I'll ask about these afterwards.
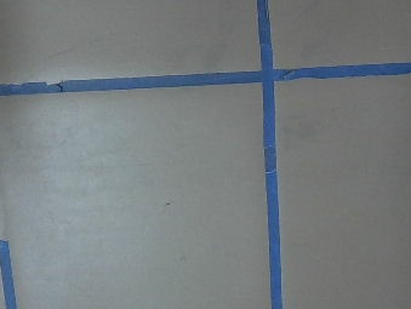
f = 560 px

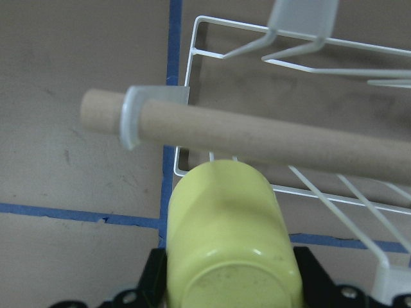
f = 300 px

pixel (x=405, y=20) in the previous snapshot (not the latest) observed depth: 45.5 centimeters
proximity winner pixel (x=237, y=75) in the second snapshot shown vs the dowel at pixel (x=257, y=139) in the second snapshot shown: The dowel at pixel (x=257, y=139) in the second snapshot shown
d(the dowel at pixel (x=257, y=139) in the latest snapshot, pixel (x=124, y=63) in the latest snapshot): 20.2 centimeters
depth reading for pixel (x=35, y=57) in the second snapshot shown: 25.7 centimeters
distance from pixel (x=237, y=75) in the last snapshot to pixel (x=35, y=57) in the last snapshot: 17.5 centimeters
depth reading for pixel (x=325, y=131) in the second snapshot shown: 8.9 centimeters
